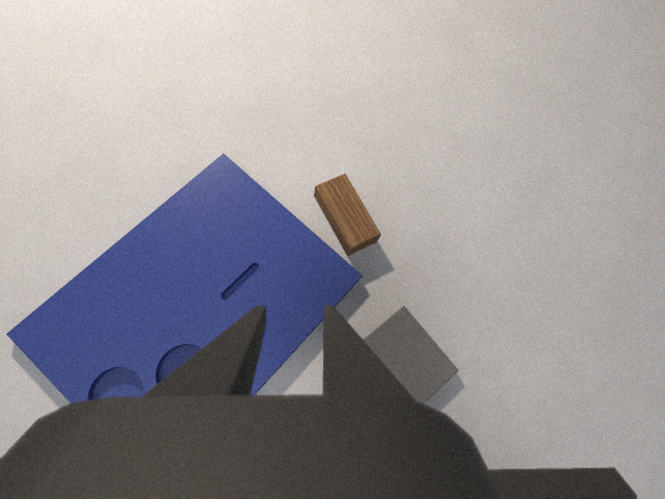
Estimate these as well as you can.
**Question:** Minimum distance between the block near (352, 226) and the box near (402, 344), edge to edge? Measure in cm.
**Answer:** 5

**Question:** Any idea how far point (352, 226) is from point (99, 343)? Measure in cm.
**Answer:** 19

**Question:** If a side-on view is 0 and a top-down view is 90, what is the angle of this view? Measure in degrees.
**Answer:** 70

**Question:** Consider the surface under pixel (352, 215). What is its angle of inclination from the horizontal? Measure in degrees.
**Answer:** 0

